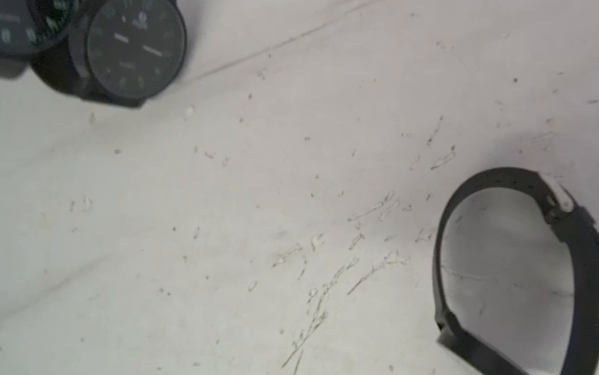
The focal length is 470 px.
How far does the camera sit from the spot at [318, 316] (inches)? 7.2
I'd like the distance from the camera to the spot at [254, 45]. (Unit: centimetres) 19.9
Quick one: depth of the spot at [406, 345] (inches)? 6.8
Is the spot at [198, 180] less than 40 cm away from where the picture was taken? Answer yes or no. Yes.
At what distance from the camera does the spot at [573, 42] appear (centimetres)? 16.1
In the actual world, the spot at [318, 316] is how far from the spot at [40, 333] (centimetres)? 11.3
